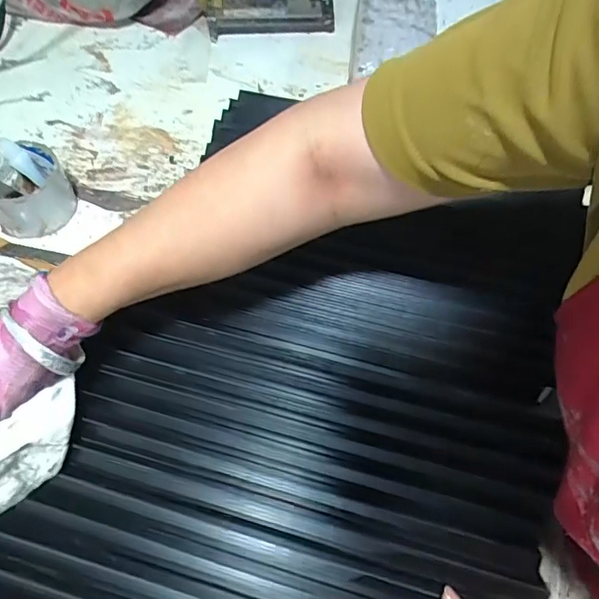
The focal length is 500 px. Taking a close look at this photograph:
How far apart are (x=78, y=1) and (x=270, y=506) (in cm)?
70.9

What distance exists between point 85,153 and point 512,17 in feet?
1.688

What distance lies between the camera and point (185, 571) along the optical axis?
0.306 m

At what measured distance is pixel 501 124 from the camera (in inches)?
8.66

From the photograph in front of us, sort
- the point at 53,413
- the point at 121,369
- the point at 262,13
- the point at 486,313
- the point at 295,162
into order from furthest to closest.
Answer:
the point at 262,13 → the point at 486,313 → the point at 121,369 → the point at 53,413 → the point at 295,162

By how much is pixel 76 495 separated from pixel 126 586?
6.9 centimetres

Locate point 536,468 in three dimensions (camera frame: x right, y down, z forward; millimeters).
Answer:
(162, 115, 338)

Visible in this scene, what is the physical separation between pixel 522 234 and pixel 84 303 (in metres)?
0.355

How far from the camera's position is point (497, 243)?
0.438m

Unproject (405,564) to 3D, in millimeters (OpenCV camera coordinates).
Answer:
(67, 167, 309)

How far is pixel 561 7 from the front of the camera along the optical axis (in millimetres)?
197

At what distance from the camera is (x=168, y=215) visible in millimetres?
307

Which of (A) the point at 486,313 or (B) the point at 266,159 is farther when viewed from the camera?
(A) the point at 486,313

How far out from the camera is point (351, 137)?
0.278 metres

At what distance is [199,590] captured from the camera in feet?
0.989

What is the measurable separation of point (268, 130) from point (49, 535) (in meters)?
0.292

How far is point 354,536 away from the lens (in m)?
0.318

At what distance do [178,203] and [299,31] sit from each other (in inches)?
20.93

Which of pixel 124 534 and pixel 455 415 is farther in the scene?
pixel 455 415

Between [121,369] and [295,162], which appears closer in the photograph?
[295,162]

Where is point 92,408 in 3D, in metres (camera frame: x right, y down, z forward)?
(-0.151, 0.080, 0.357)

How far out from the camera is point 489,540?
12.39 inches

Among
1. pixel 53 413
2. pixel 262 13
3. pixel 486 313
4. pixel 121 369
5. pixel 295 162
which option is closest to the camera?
pixel 295 162
